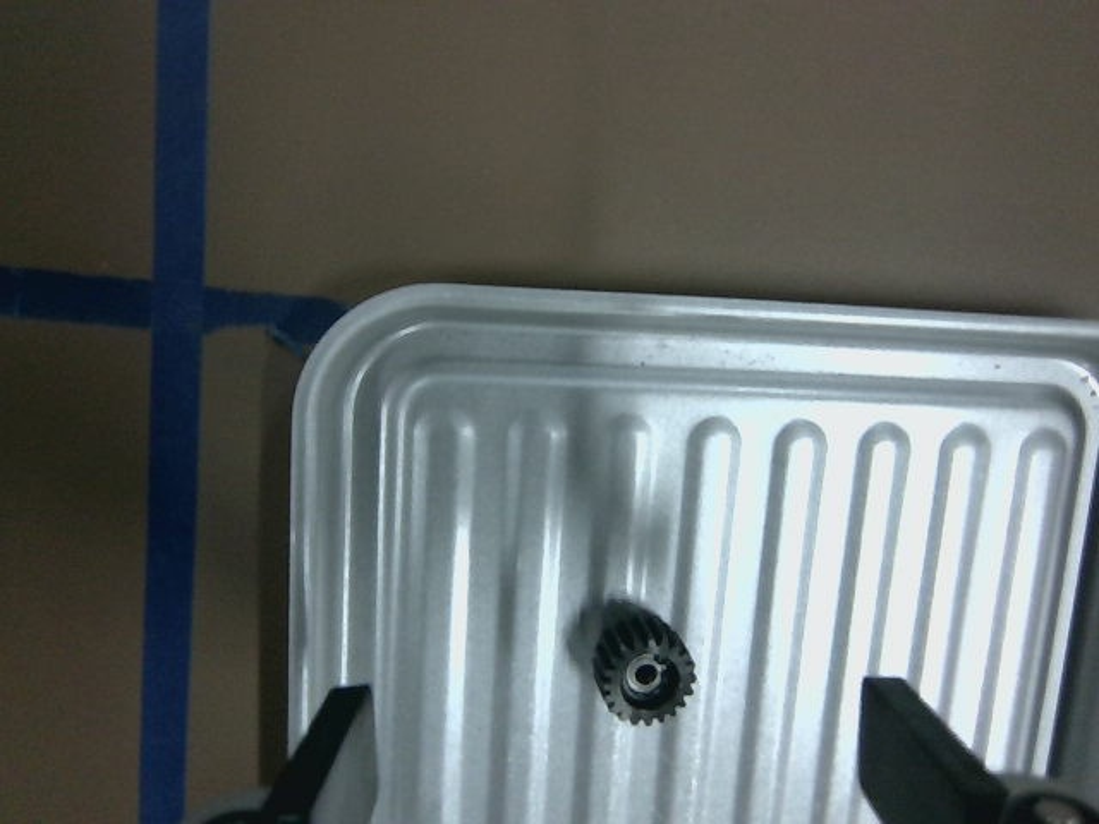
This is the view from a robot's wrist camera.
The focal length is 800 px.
Operator: Would the small dark bearing gear go between two walls 2 in apart?
[A] No
[B] Yes
Robot: [B] Yes
Operator: What distance separates the ribbed silver tray from the camera?
[A] 3.4 in
[B] 15.4 in
[C] 7.3 in
[D] 32.6 in
Robot: [C] 7.3 in
Operator: Estimate the camera's range to the small dark bearing gear.
[A] 3.7 in
[B] 7.0 in
[C] 13.1 in
Robot: [B] 7.0 in
